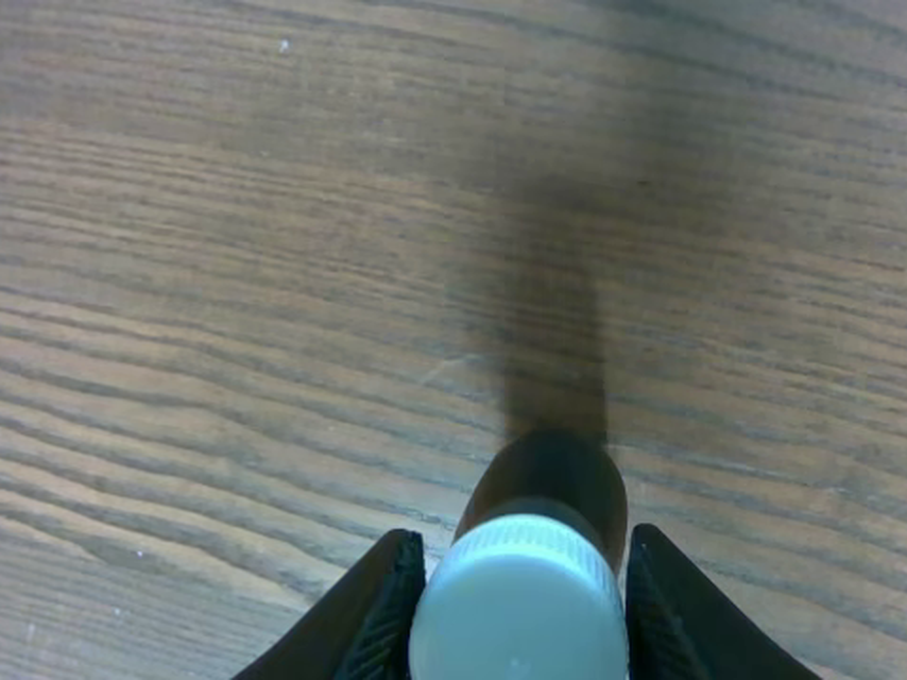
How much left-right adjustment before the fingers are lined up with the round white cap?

0.2 cm to the right

